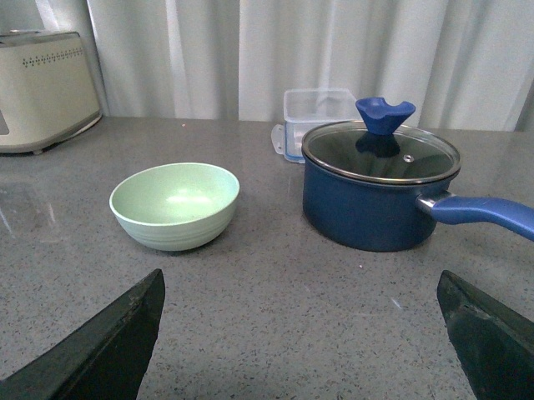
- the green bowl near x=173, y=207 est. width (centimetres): 12.3
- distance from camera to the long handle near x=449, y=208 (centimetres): 28.3
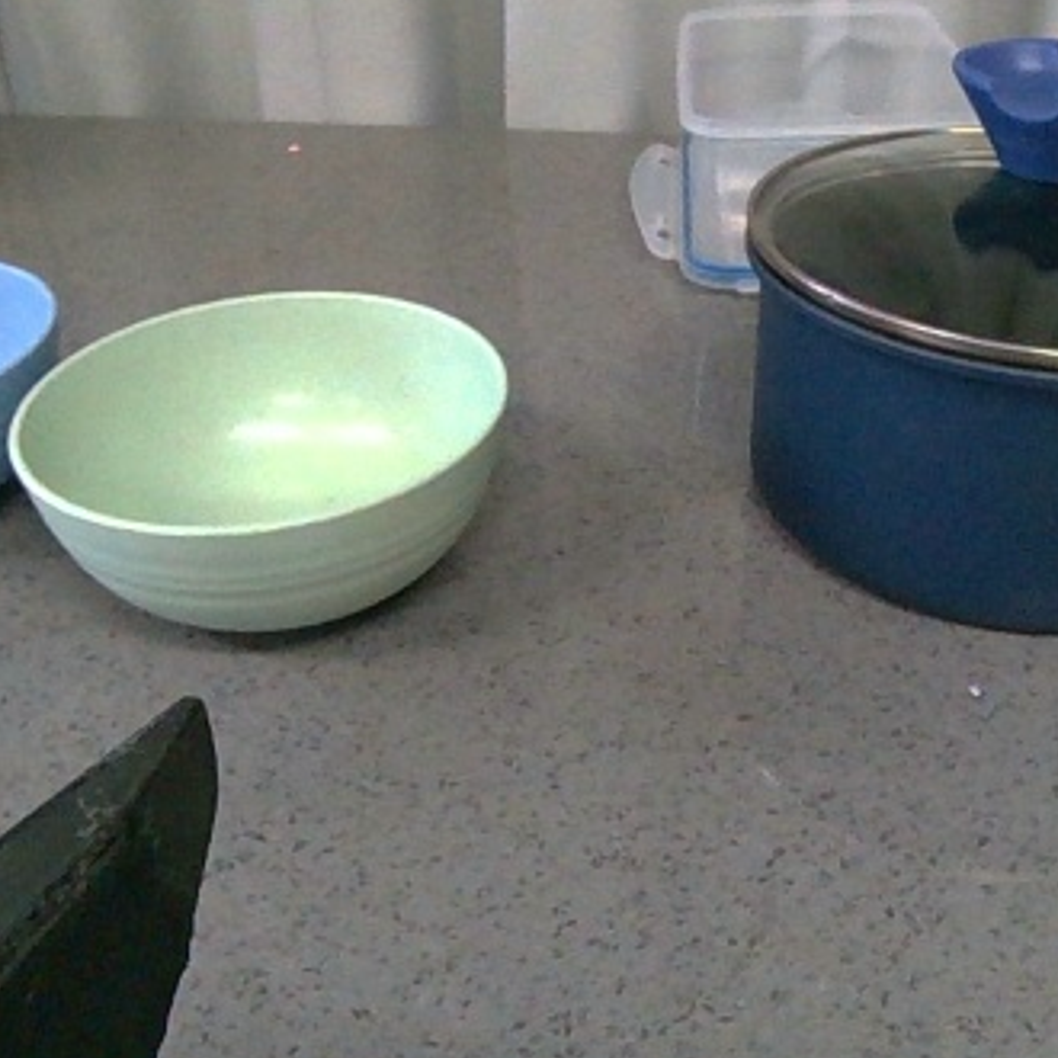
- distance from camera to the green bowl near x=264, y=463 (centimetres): 40.6
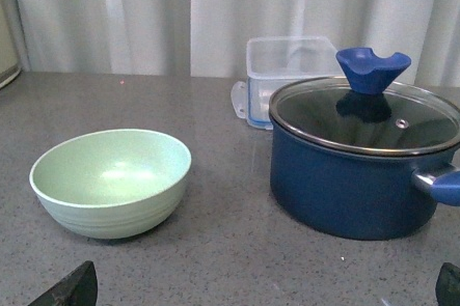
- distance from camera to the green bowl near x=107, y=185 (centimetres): 40.5
